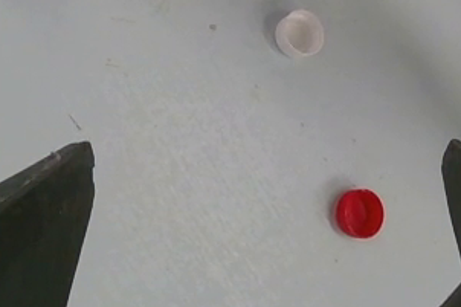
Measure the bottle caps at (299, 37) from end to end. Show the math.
Real size ≈ 3.2 cm
Edges: (291, 11), (306, 56)
Size in pixels = √((306 - 291)² + (56 - 11)²) = 47 px
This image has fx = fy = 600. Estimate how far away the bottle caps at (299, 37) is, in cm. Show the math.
Distance = focal length × real size / size in pixels = 600 × 3.2 / 47 = 40.9 cm
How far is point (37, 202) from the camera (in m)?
0.118
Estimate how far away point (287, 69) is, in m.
0.401
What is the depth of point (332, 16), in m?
0.429
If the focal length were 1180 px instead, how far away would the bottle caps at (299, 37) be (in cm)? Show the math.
Distance = focal length × real size / size in pixels = 1180 × 3.2 / 47 = 80.3 cm
